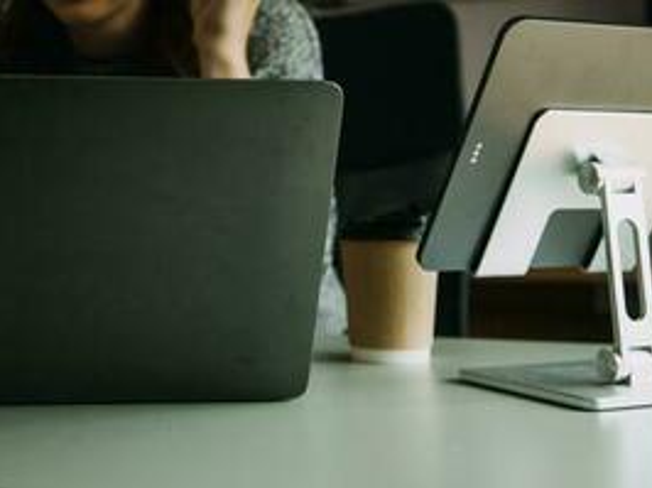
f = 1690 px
> Length of the straight line joining the tablet back panel at pixel (616, 84) and the black laptop at pixel (30, 234)? Measure in inches. Answer in JSON.
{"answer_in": 15.6}
> What distance is the tablet stand from the camera at? Measure in inches. Answer in JSON.
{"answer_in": 45.5}
> How far apart are the tablet stand at pixel (621, 229) and the silver tablet stand arm at pixel (626, 322) in real space, point to point? Measure in inches. Answer in JSON.
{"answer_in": 4.0}
> How far is it from pixel (111, 214) over to the tablet stand base at pixel (601, 391)? Measure in inches. Answer in JSON.
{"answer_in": 13.0}
> Tell me the distance from the viewpoint to the black laptop. Measure in inches. Answer in JSON.
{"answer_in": 37.4}
> Compute the depth of the tablet stand base in camera coordinates. Measure in inches. Answer in JSON.
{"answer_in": 41.1}
> Give the depth of the tablet back panel relative to the camera. Measure in inches. Answer in JSON.
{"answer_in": 42.7}
